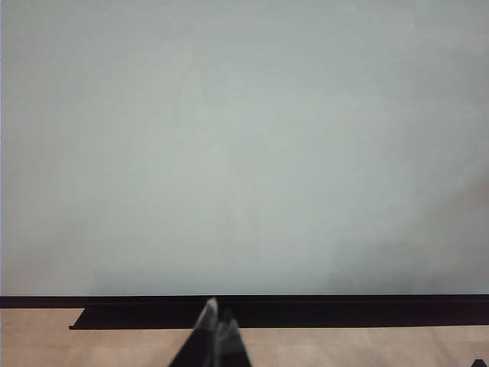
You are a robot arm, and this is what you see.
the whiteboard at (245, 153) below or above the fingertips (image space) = above
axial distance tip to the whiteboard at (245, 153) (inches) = 9.8
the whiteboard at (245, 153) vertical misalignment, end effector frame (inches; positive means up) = -2.3
